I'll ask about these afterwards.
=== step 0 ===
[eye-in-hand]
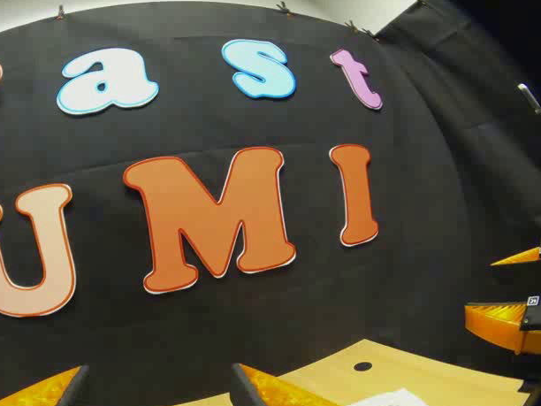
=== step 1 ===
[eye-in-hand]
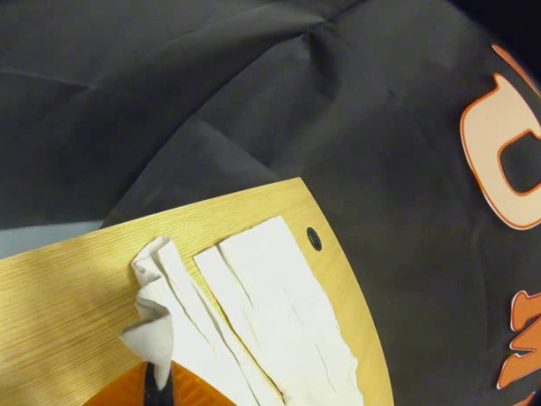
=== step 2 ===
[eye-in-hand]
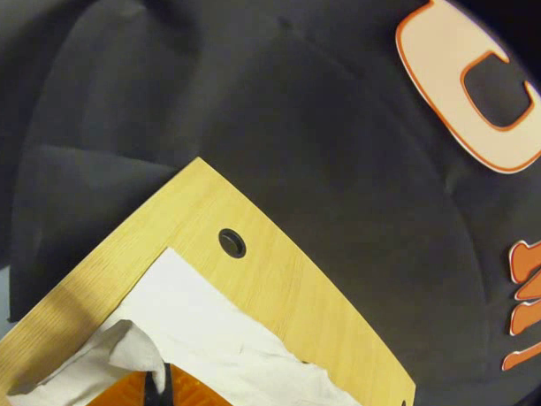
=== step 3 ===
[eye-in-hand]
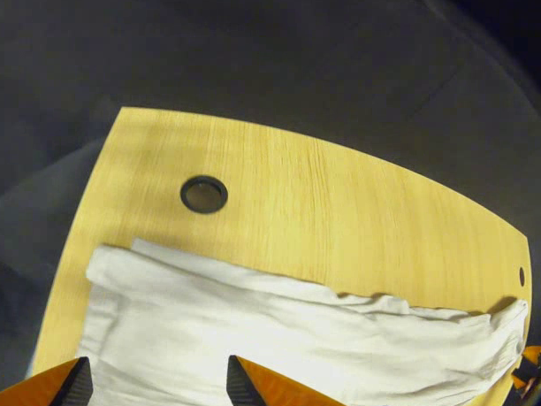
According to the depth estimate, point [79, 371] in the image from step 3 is 8.6 cm from the camera.
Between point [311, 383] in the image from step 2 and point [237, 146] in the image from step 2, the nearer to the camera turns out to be point [311, 383] in the image from step 2.
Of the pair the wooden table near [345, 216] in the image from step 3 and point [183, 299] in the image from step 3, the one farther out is the wooden table near [345, 216] in the image from step 3.
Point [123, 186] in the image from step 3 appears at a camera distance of 31.3 cm.
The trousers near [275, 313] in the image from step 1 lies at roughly 35.4 cm from the camera.
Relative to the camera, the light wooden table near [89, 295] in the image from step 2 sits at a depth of 21.5 cm.
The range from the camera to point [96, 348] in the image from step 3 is 19.7 cm.
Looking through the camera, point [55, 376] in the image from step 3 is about 7.5 cm away.
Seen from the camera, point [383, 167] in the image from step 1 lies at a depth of 68.3 cm.
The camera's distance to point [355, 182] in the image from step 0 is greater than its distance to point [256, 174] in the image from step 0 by 14.0 cm.
